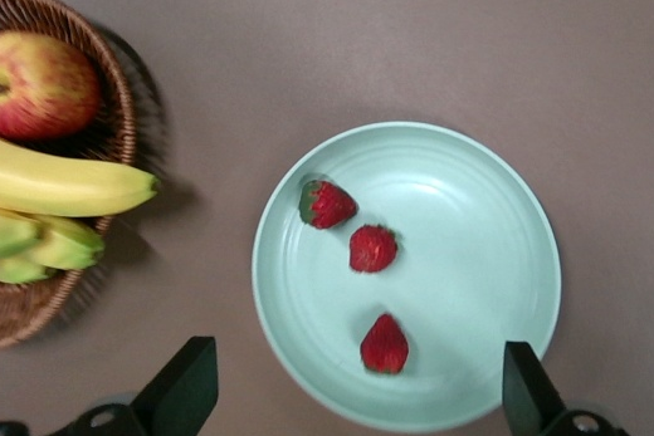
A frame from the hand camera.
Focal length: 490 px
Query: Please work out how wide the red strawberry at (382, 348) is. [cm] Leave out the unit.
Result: 2.9
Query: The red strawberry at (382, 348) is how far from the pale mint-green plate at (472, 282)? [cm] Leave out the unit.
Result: 7.2
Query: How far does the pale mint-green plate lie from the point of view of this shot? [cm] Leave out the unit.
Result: 32.0
